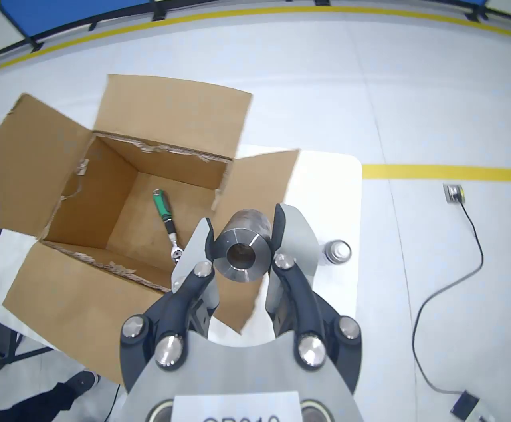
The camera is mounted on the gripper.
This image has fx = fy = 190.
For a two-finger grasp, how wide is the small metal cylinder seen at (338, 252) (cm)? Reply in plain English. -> A grasp on the small metal cylinder seen at (338, 252) requires a jaw opening of about 4.5 centimeters.
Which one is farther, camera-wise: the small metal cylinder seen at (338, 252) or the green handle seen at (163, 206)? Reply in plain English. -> Ranking the small metal cylinder seen at (338, 252) and the green handle seen at (163, 206) by depth, the farther comes out as the green handle.
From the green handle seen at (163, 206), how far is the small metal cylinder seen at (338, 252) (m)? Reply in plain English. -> The distance of the green handle seen at (163, 206) from the small metal cylinder seen at (338, 252) is about 0.395 meters.
